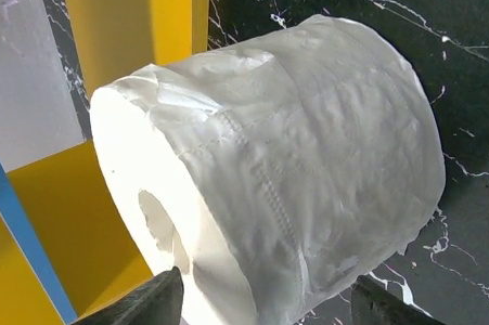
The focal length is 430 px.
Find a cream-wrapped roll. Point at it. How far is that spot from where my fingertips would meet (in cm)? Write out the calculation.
Where the fingertips would meet: pixel (264, 278), depth: about 14.9 cm
Cream-wrapped roll: pixel (271, 163), depth: about 12.5 cm
Forward = object depth - fingertip depth = 12.5 - 14.9 = -2.4 cm
Right of the fingertips: about 0.2 cm
Down from the fingertips: about -3.7 cm
Straight-line distance = sqrt(forward^2 + right^2 + down^2) = sqrt((-2.4)^2 + 0.2^2 + (-3.7)^2) = 4.4 cm
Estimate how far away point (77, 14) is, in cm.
37.0
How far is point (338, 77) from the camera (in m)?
0.144
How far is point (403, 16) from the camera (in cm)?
15.3
